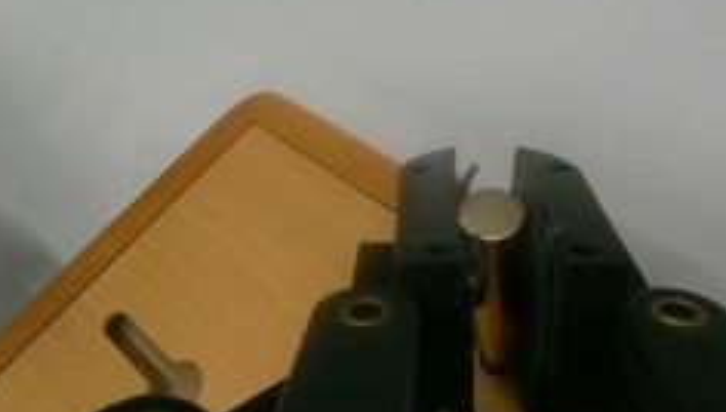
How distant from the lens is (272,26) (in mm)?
207

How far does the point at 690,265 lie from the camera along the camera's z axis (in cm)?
13.0

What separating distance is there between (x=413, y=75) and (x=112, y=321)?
0.096 meters

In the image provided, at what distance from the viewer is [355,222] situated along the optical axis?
132mm

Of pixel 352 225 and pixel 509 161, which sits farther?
pixel 509 161

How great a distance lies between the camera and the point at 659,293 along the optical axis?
0.235 feet

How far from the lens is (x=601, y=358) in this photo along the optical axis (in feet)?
0.246

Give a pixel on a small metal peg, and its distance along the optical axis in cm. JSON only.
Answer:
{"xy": [493, 256], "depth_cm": 8.5}

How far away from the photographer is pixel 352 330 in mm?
69

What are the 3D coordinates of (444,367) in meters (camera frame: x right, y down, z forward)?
(0.010, 0.019, 0.079)

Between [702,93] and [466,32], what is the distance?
65 mm

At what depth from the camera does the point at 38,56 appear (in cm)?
23.1

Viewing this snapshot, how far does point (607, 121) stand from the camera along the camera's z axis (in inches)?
6.05

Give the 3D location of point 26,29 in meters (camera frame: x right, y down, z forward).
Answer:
(-0.118, -0.063, 0.243)

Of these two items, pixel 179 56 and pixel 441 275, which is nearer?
pixel 441 275

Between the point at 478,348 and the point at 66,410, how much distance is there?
0.082 meters

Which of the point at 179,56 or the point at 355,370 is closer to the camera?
the point at 355,370

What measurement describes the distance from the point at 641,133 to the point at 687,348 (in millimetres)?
98
